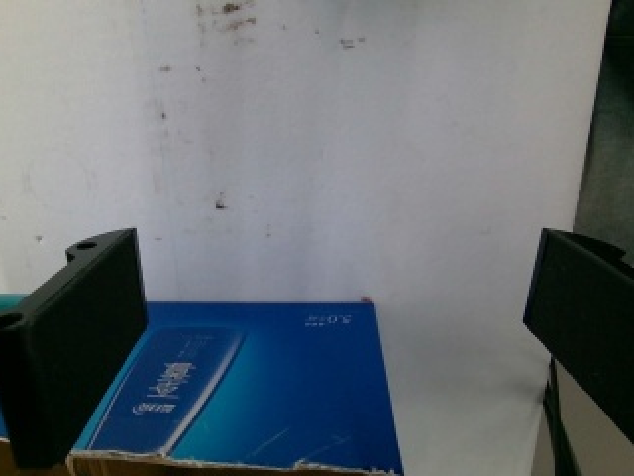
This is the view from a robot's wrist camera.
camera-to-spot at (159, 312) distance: 336mm
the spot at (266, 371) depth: 259mm
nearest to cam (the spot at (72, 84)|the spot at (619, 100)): The spot at (72, 84)
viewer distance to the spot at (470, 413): 382mm
